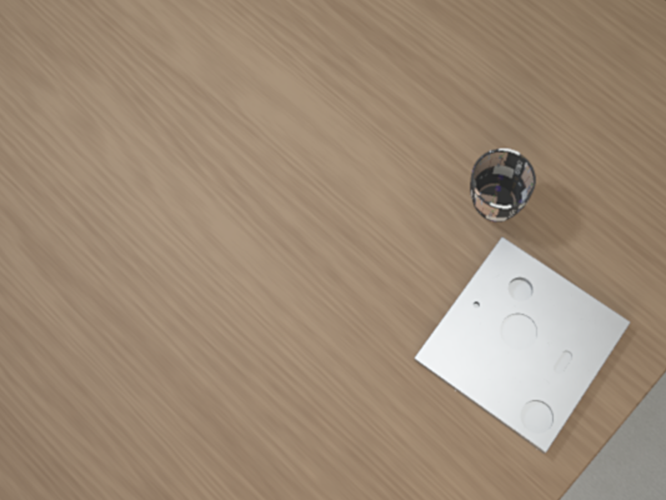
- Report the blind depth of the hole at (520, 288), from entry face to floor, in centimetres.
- 1.0 cm
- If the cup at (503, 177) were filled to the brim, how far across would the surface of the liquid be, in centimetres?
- 5.9 cm
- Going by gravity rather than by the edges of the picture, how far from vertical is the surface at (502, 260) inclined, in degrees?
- 90 degrees
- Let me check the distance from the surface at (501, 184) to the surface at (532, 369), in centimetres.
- 19.5 cm
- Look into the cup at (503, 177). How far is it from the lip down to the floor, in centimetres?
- 6.6 cm
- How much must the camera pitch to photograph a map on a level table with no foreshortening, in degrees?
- 19 degrees
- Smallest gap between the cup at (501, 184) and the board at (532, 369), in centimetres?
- 1.6 cm
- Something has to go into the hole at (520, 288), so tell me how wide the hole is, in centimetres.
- 2.5 cm
